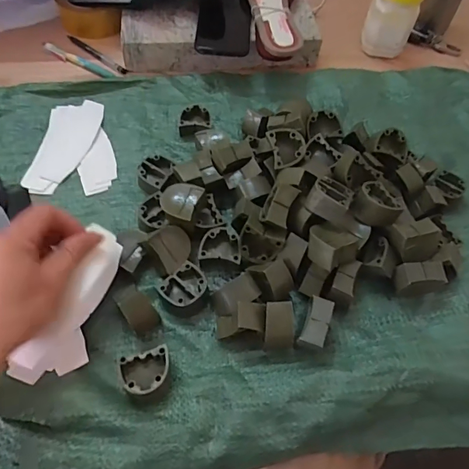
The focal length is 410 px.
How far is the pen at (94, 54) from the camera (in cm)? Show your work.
Edge pixels: (68, 35), (126, 74)
Real size across the line of sight ≈ 10.8 cm
Size in the image = √((126 - 68)² + (74 - 35)²) = 70 px
Distance from the camera = focal length × real size / size in the image = 410 × 10.8 / 70 = 63.3 cm
